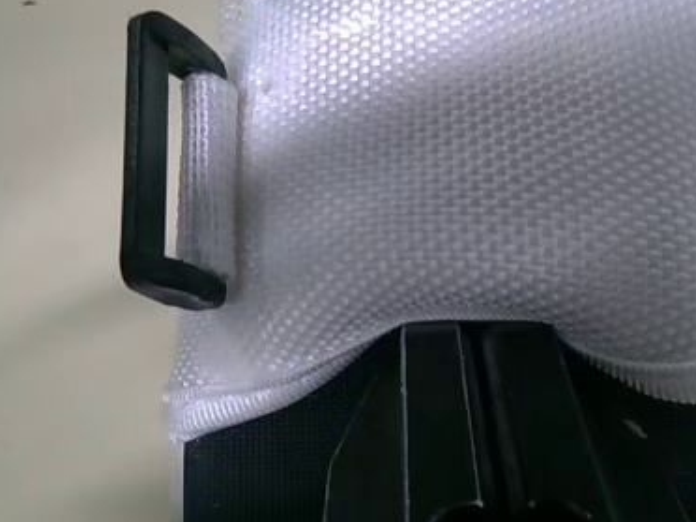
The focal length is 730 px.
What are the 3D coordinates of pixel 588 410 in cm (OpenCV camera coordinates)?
(2.5, 1.5, 7.3)

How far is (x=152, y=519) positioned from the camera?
10.6 centimetres

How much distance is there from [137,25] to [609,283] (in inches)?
2.23

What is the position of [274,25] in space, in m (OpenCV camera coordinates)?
(-0.009, -0.029, 0.092)

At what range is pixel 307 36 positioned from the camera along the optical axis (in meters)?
0.089

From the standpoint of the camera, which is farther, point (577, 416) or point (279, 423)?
point (279, 423)

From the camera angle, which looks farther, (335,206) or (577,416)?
(335,206)

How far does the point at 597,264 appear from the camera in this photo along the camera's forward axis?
7.6cm

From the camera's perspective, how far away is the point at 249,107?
0.092 meters

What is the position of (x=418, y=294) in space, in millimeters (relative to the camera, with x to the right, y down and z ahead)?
(8, 4, 80)

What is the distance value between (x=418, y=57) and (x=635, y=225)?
31 mm

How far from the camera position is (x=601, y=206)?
0.077 metres

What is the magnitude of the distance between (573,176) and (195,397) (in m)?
0.055

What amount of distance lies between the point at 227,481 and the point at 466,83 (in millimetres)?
59

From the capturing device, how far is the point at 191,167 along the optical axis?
8.7 cm

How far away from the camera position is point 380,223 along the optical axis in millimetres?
83

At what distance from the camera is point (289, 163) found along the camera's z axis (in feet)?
0.290

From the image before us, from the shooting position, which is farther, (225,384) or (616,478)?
(225,384)

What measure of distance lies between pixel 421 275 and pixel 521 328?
12mm

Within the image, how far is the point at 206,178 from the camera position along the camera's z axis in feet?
0.289

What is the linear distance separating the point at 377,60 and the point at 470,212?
0.022m
